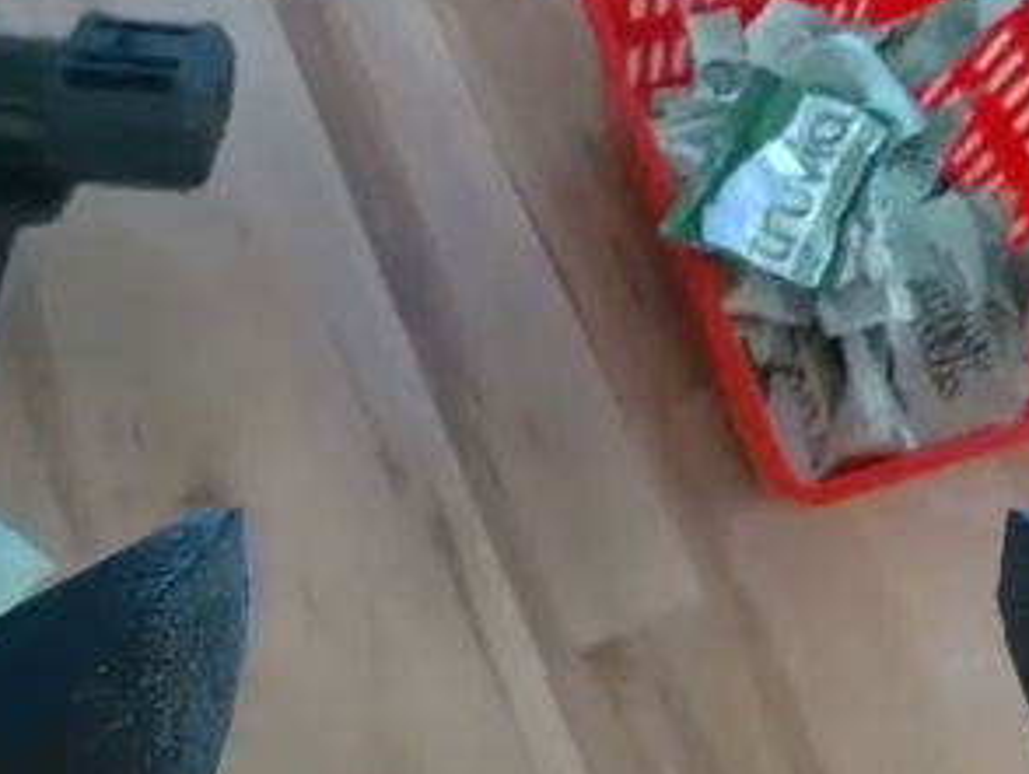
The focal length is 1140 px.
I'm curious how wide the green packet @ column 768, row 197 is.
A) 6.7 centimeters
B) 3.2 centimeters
B)
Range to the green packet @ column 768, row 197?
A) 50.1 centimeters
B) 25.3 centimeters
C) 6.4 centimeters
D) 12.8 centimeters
B)
